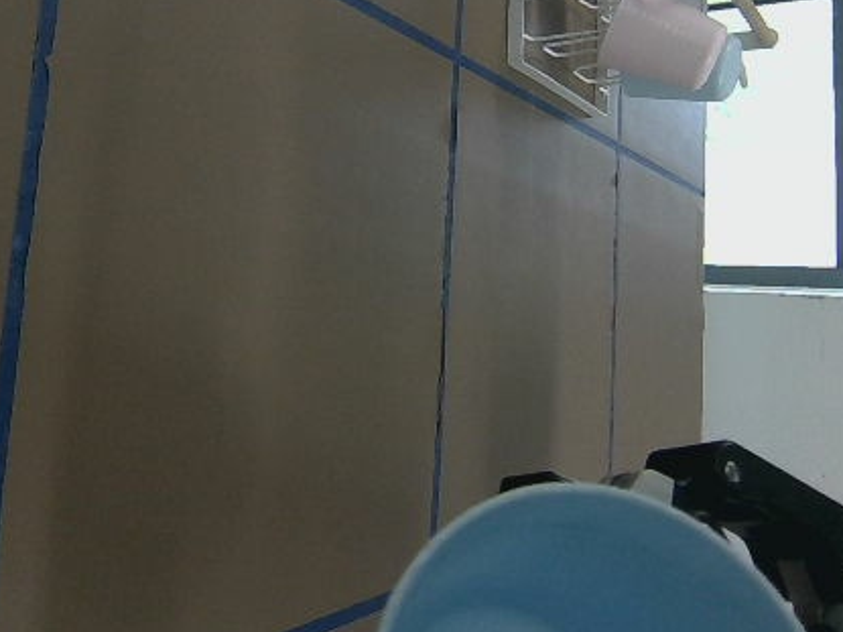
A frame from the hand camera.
What's the depth to the pale IKEA cup at pixel (659, 39)?
(A) 102.4 inches (B) 30.1 inches (C) 68.1 inches (D) 45.2 inches
-> B
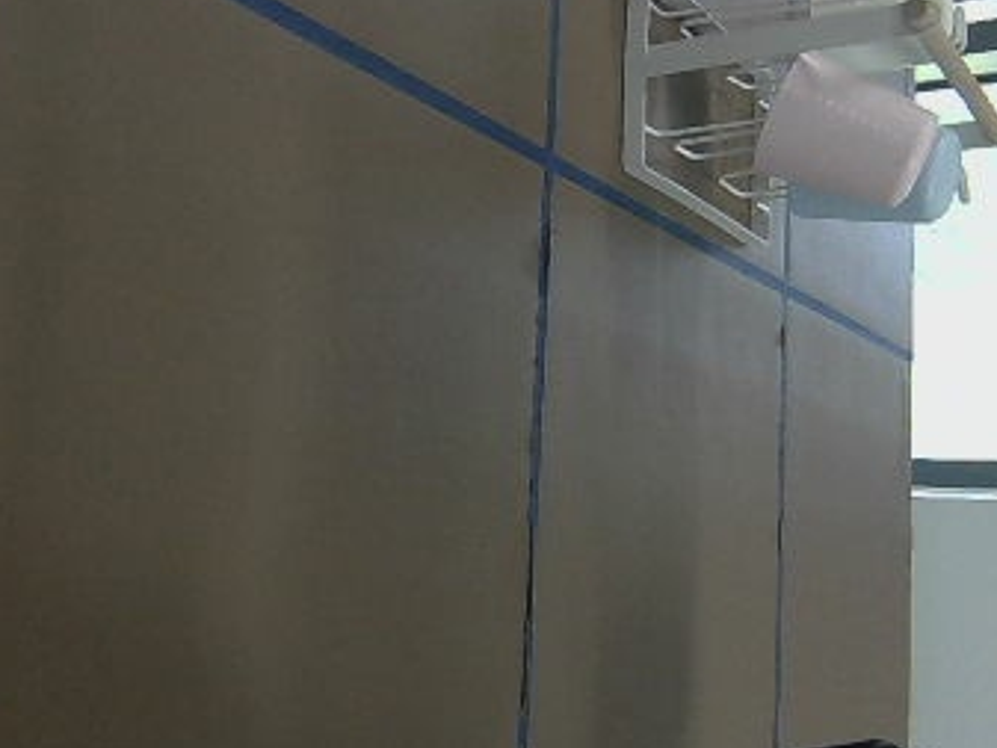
What's the depth to the pale IKEA cup at pixel (844, 137)?
(A) 54.7 inches (B) 30.4 inches (C) 16.8 inches (D) 98.6 inches
-> B
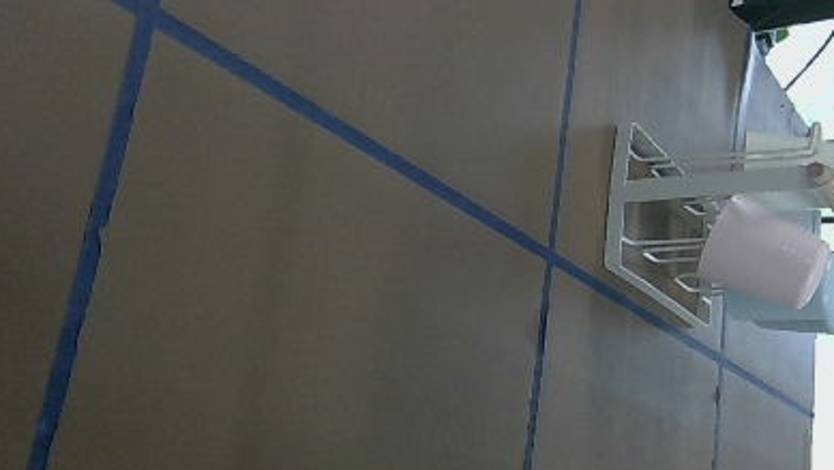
What's the depth to the pale IKEA cup at pixel (764, 256)?
(A) 30.6 inches (B) 63.6 inches (C) 132.4 inches
-> A
